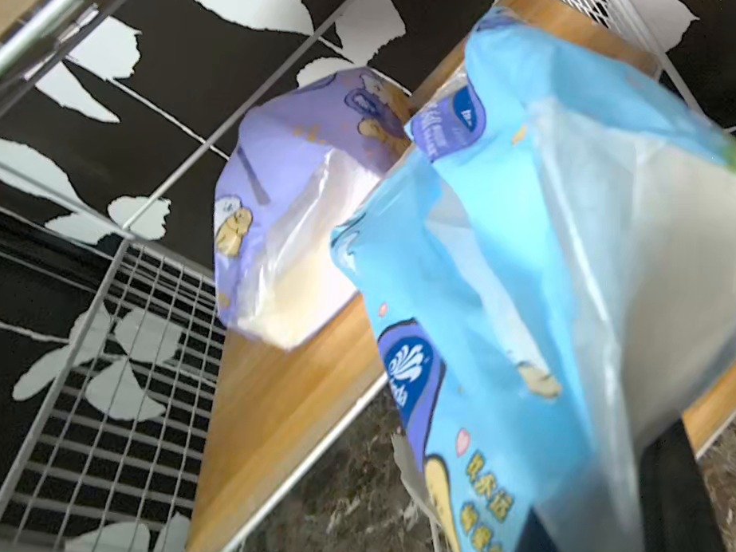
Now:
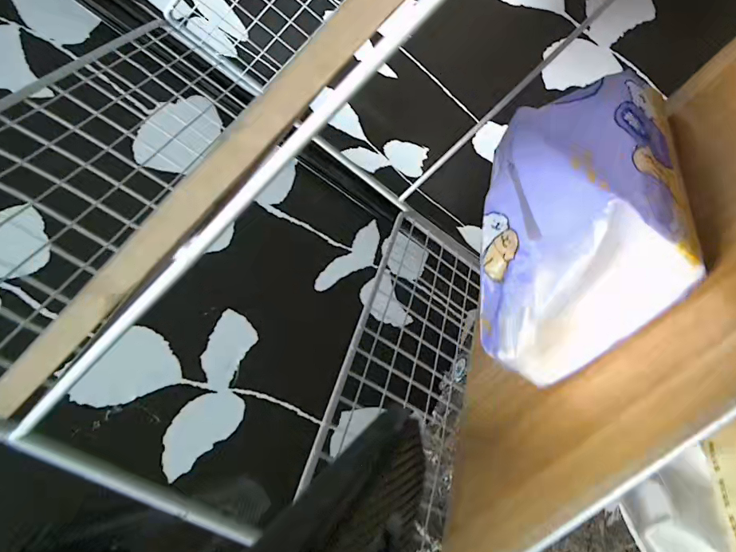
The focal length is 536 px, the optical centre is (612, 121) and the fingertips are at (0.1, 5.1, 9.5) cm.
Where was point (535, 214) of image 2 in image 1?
[263, 183]
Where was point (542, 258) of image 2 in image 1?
[274, 221]
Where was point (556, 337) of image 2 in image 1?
[295, 287]
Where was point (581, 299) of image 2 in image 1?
[317, 247]
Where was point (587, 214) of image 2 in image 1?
[309, 168]
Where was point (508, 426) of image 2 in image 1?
[256, 400]
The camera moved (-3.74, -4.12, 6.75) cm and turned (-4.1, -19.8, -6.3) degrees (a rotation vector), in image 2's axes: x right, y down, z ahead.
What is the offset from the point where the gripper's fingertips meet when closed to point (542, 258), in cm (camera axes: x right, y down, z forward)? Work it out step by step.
Match in image 1: (274, 221)
Lens distortion: small
Without the rotation = (274, 221) rotated by (4.1, 19.8, 6.3) degrees = (490, 148)
Disparity in y = 148 - 258 = -110 px
Pixels from centre = 148 - 121 = 27 px
Depth = (focal length * move down - pixels from centre * move ahead) / disparity = (536 * (-4.12) - 27 * 6.75) / (-110) = (-2208.32 - 182.25) / (-110) = -2390.57 / (-110) = 21.7 cm
Right of the camera: about -2.8 cm
Down from the camera: about 5.1 cm
Offset = (right, down, depth) - fingertips = (-2.8, 5.1, 21.7) - (0.1, 5.1, 9.5) = (-2.9, 0.0, 12.2) cm
Between the fingers? no
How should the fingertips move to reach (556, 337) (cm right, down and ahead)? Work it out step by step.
Match in image 1: (295, 287)
Lens distortion: small
Without the rotation = (295, 287) rotated by (4.1, 19.8, 6.3) degrees = (501, 206)
Disparity in y = 206 - 337 = -131 px
Pixels from centre = 206 - 121 = 85 px
Depth = (focal length * move down - pixels from centre * move ahead) / disparity = (536 * (-4.12) - 85 * 6.75) / (-131) = (-2208.32 - 573.75) / (-131) = -2782.07 / (-131) = 21.2 cm
Right of the camera: about -2.2 cm
Down from the camera: about 7.9 cm
Offset = (right, down, depth) - fingertips = (-2.2, 7.9, 21.2) - (0.1, 5.1, 9.5) = (-2.3, 2.8, 11.7) cm
Between the fingers? no
